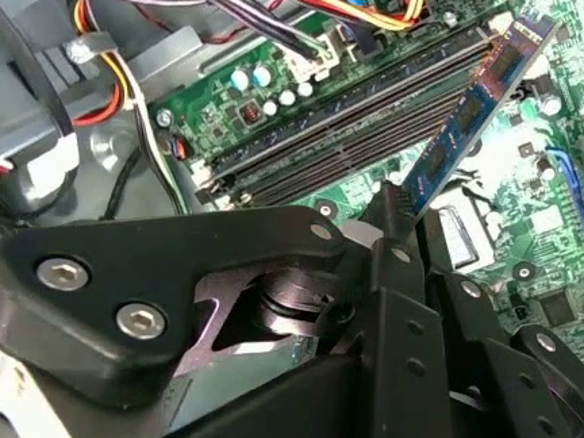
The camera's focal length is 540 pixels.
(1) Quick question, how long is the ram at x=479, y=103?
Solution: About 62 mm.
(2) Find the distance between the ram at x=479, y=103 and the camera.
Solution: Looks like 156 mm.
